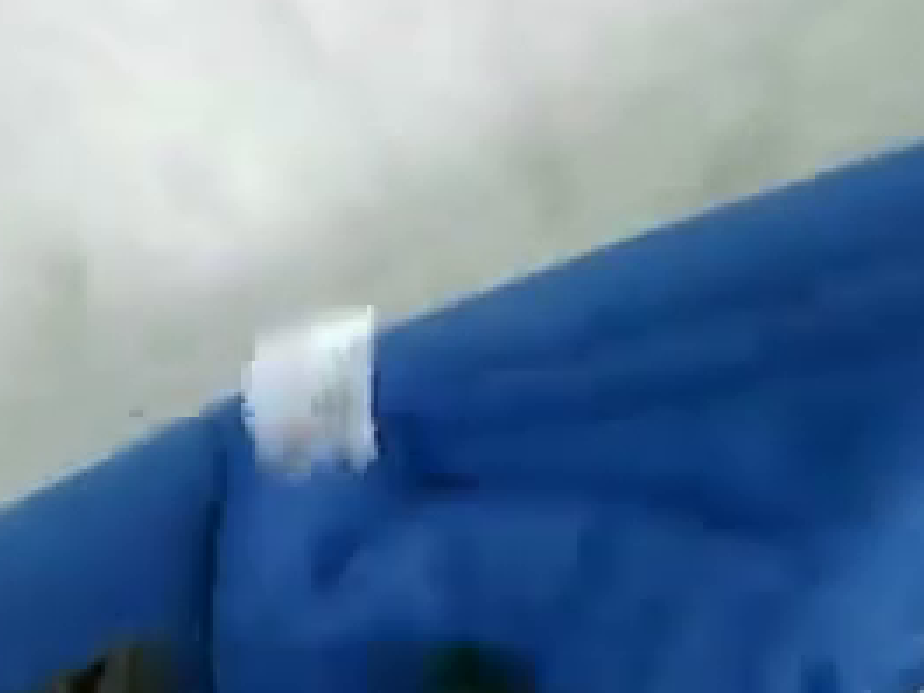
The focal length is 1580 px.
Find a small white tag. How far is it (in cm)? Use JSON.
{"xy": [306, 400], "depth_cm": 14.0}
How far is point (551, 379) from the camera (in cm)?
13.9
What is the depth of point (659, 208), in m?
0.16
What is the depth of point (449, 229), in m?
0.17
